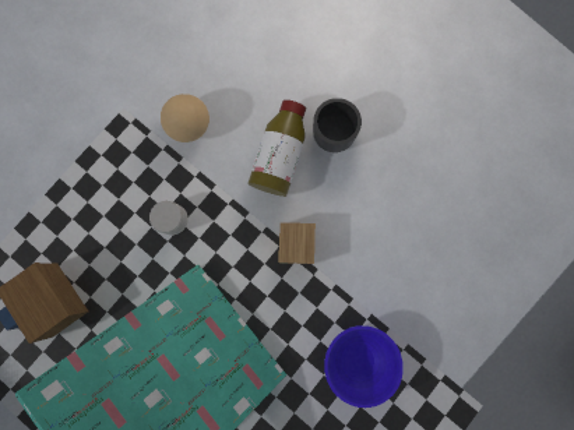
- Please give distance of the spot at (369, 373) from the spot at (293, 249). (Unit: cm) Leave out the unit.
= 16
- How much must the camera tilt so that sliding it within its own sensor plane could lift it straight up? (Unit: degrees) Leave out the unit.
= 84
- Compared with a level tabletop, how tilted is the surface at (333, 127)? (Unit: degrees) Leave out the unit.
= 0
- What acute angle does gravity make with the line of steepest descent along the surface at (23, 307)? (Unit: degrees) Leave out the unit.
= 90
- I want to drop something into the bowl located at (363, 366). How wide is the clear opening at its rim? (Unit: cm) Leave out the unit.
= 8
